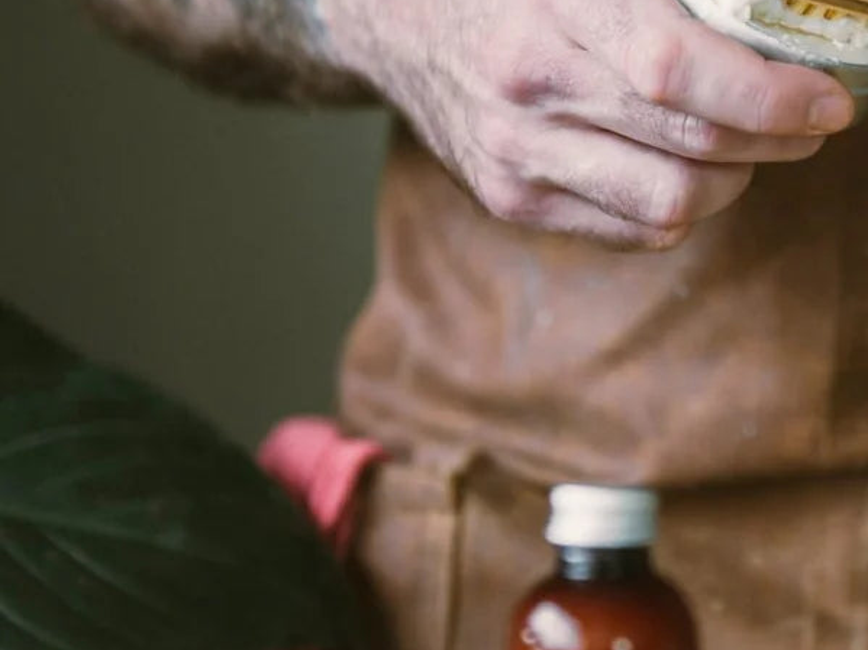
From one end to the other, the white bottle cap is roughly 2.5cm.
